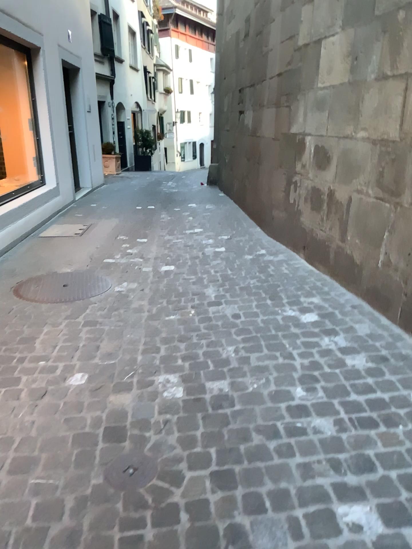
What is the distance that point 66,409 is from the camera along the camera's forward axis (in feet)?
6.54

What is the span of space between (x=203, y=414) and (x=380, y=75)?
2.18 m

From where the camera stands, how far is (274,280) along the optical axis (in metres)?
3.43

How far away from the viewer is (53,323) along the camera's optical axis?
9.32ft

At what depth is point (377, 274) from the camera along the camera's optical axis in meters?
2.82

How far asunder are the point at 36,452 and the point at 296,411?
104 centimetres

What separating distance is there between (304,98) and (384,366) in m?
2.46

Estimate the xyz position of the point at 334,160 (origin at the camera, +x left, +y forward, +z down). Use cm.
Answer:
(-95, 333, -79)

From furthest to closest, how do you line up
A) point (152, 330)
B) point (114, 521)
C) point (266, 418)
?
1. point (152, 330)
2. point (266, 418)
3. point (114, 521)

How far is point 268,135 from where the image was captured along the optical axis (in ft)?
15.7

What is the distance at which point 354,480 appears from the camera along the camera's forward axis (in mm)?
1537

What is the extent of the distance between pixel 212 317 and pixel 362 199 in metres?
1.23

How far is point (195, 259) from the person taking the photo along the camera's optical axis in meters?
4.05

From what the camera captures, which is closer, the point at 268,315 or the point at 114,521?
the point at 114,521

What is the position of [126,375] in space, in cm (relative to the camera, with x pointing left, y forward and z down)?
(39, 225, 53)

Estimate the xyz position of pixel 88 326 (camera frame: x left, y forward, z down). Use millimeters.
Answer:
(724, 2812, 355)

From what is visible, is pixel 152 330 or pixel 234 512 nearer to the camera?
pixel 234 512

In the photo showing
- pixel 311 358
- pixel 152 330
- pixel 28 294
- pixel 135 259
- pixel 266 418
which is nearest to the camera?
pixel 266 418

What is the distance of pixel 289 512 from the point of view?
142 centimetres

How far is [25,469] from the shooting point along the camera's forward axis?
65.1 inches

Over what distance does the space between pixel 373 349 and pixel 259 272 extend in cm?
141

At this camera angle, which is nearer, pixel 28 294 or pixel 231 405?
pixel 231 405

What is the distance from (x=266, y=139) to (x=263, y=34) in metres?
1.17
